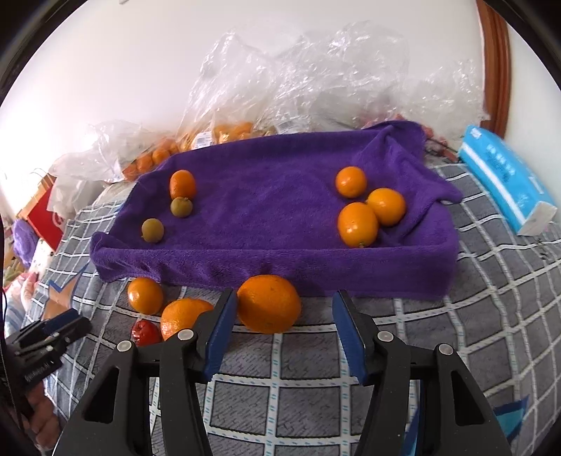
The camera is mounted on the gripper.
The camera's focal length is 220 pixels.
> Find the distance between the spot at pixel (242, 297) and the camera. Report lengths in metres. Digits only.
0.121
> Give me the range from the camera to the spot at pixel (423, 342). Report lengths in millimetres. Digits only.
108
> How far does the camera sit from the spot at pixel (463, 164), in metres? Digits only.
0.213
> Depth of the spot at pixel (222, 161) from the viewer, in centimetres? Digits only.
28.8
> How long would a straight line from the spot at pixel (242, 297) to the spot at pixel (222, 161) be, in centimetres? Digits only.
23.1
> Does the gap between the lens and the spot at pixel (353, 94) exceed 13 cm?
Yep
